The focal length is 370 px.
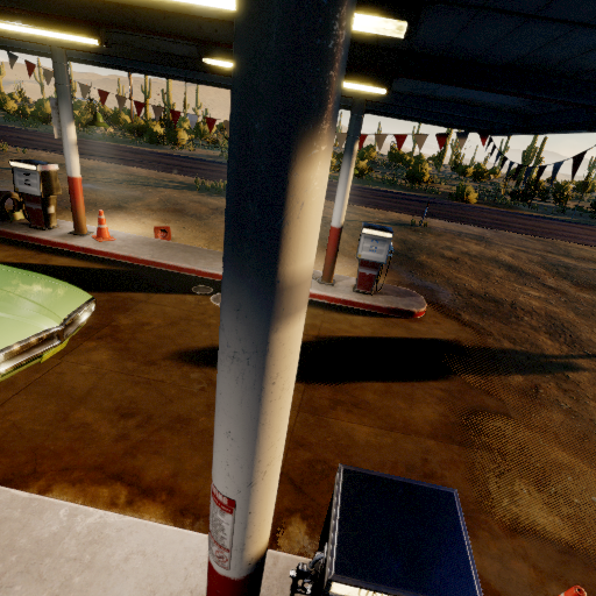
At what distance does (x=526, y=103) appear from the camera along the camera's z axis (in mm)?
5715

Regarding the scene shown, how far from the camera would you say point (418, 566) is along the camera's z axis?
1.61 meters

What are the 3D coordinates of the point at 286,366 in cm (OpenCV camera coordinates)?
(-3, 23, 122)

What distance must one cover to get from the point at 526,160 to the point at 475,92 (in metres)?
47.2

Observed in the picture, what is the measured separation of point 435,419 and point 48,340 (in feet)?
17.2

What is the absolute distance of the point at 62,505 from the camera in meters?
3.25

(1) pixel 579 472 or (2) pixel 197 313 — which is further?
(2) pixel 197 313

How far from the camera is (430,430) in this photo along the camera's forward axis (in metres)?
4.99

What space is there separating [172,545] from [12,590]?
1065 mm

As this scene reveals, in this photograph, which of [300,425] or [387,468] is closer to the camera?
[387,468]

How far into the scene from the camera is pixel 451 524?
182cm

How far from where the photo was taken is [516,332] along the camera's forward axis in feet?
27.3

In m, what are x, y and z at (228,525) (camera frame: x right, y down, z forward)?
(-0.28, 0.93, 1.49)

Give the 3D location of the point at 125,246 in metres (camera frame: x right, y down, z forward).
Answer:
(-4.18, -1.23, 9.38)

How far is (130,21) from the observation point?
4359 millimetres

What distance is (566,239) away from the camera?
17730 mm

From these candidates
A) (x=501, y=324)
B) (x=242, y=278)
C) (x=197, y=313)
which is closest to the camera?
(x=242, y=278)

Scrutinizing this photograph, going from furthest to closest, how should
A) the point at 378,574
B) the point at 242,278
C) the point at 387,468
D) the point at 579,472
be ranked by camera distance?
the point at 579,472
the point at 387,468
the point at 378,574
the point at 242,278

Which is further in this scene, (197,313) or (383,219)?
(383,219)

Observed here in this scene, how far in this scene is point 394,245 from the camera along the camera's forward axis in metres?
13.3

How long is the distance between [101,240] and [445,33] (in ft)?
28.6

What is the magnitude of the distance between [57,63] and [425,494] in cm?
1026

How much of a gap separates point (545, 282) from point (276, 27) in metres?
13.6
